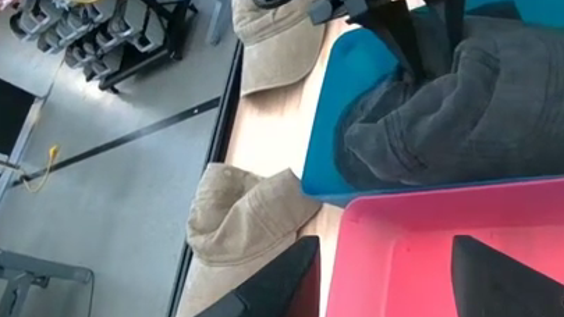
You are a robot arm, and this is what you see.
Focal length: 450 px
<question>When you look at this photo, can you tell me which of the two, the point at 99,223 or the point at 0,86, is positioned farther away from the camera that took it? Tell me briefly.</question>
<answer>The point at 0,86 is farther.</answer>
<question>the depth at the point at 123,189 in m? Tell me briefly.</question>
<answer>3.28m, roughly.</answer>
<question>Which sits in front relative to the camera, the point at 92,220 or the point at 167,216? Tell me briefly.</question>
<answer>That's the point at 167,216.</answer>
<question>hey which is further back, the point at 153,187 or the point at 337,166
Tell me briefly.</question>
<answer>I'd go with the point at 153,187.</answer>
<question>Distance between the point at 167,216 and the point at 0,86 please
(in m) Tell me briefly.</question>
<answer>About 3.45m, straight-line.</answer>
